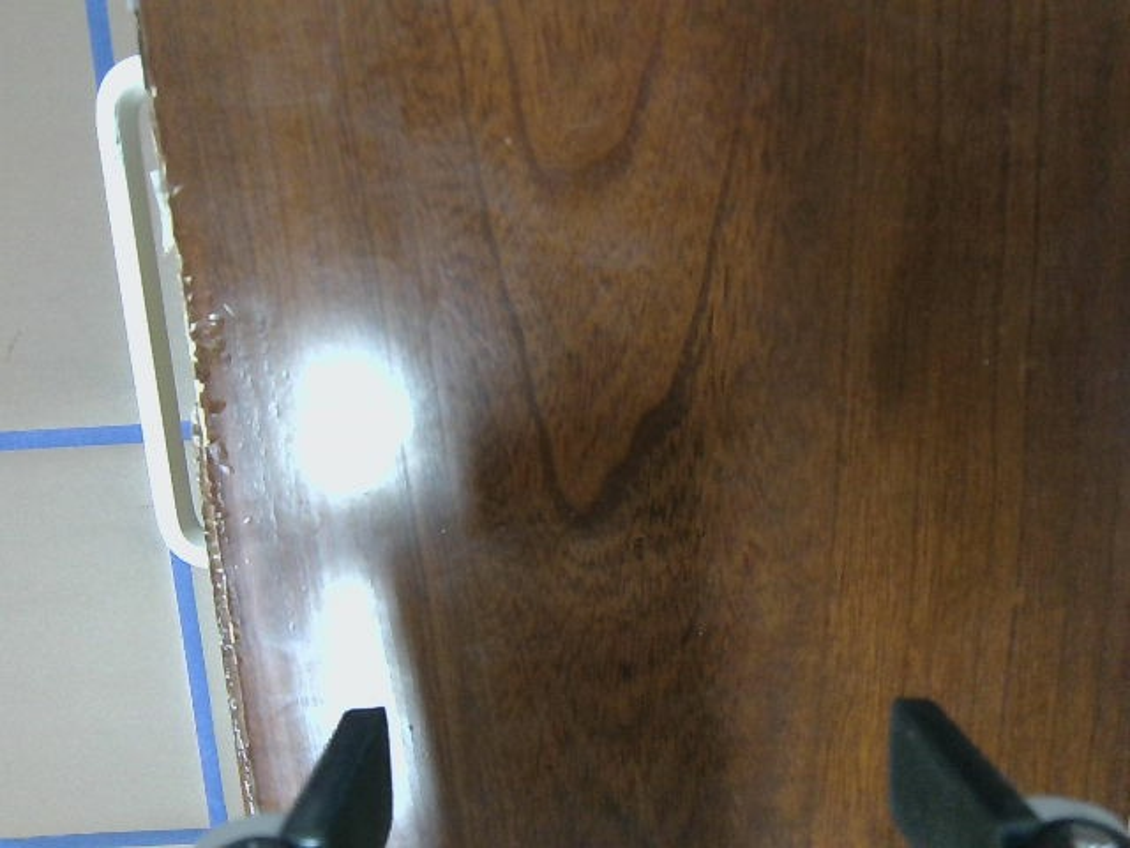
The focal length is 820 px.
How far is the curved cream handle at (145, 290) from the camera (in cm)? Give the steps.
Actual size ≈ 16.0 cm
Endpoints: (117, 64), (179, 557)
Size in pixels = √((179 − 117)² + (557 − 64)²) = 497 px
Distance from the camera = focal length × actual size / size in pixels = 820 × 16.0 / 497 = 26.4 cm
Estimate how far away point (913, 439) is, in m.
0.223
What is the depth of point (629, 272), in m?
0.214
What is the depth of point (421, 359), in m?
0.217
